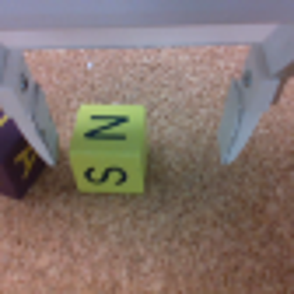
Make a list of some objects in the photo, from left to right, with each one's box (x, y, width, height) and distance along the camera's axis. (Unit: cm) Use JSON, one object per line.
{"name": "dark purple letter cube", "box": [0, 112, 46, 88], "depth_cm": 18.4}
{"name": "yellow-green letter cube", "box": [70, 105, 77, 87], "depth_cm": 17.7}

